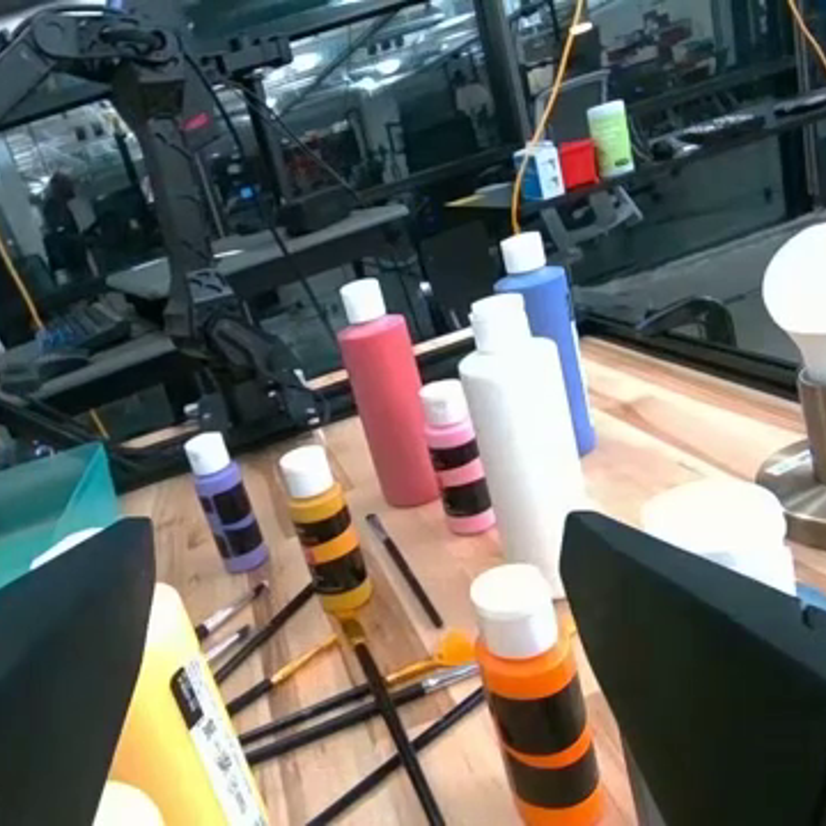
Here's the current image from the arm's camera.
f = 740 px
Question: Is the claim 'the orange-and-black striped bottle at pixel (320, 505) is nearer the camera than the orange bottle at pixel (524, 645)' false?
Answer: yes

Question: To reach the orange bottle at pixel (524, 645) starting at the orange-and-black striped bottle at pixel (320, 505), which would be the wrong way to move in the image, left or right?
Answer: left

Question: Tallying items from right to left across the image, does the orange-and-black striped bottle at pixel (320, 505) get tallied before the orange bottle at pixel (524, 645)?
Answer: no

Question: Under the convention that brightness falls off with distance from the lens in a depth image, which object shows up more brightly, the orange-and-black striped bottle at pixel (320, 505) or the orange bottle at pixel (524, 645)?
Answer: the orange bottle

